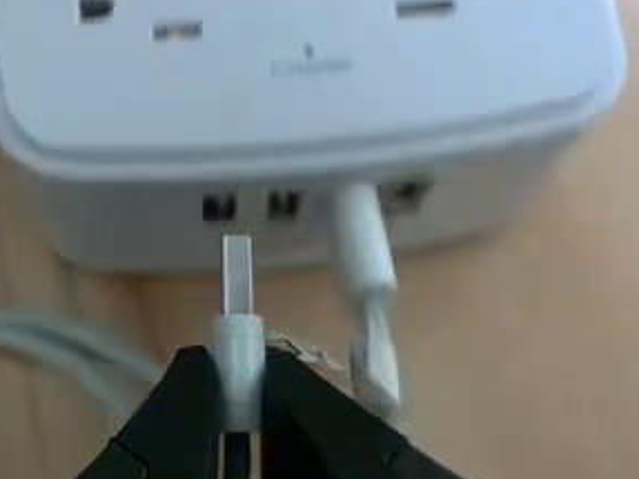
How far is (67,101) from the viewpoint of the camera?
0.096 meters

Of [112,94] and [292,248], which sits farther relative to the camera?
[292,248]

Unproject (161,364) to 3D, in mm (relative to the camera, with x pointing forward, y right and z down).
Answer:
(129, -29, 23)

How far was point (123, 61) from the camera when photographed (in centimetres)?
9.9

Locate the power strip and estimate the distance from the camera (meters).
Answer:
(286, 54), 0.103 meters

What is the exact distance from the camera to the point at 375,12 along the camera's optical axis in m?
0.108

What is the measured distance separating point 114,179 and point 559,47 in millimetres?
65

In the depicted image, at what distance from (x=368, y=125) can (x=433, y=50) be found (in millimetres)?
16

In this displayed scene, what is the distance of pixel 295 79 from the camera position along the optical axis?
0.102 meters

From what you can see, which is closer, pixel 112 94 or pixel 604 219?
pixel 112 94

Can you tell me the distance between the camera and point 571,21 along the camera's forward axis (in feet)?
0.367

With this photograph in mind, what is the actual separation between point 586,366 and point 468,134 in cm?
5.9

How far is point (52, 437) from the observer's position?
120mm

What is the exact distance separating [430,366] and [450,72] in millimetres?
56

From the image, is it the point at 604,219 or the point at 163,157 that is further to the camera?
the point at 604,219

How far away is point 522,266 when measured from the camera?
14.8 cm

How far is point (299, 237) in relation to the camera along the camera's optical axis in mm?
122

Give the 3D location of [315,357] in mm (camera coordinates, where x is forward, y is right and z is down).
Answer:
(133, -1, 21)

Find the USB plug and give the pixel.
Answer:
[237, 292]
